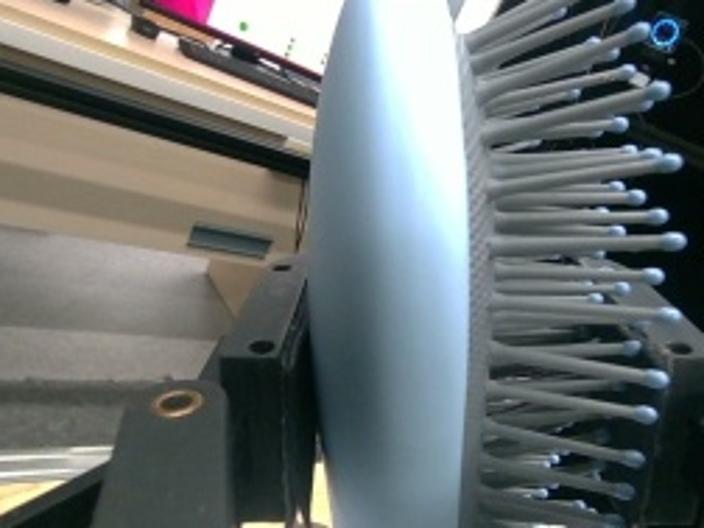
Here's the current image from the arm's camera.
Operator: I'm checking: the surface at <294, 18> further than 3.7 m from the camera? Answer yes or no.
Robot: No
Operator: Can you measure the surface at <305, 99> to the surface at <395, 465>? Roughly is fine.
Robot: 1.5 m
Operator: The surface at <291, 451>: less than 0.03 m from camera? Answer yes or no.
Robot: No
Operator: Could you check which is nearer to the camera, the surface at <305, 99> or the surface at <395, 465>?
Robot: The surface at <395, 465>
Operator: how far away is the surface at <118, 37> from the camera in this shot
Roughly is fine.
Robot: 1.2 m
